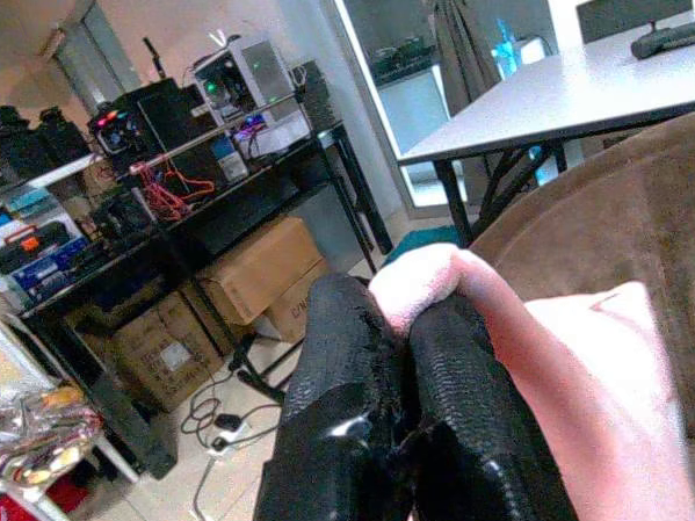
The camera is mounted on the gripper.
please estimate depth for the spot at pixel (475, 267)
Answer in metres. 0.09 m
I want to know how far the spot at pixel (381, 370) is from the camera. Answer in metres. 0.07 m
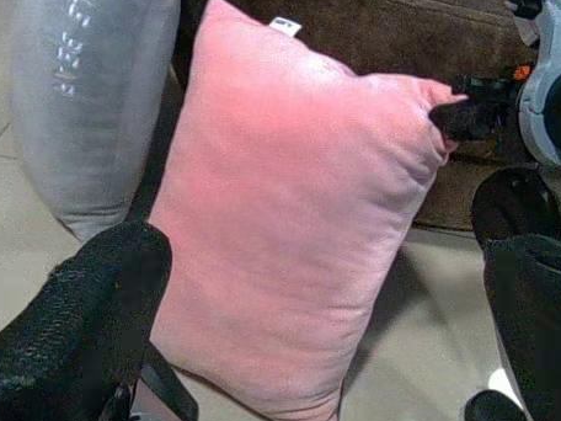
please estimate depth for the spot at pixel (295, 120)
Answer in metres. 0.41 m
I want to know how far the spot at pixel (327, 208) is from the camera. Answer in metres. 0.42 m
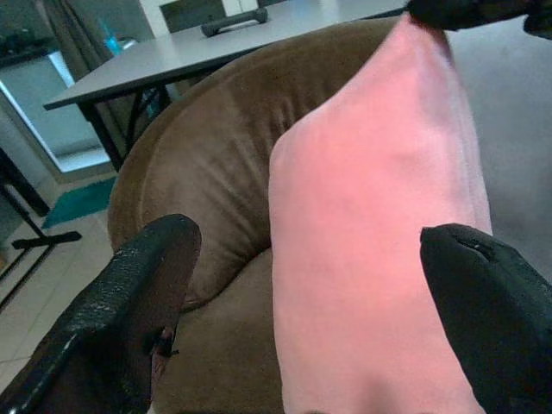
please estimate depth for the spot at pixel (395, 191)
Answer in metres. 0.26 m
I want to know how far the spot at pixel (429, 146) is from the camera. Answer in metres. 0.25 m
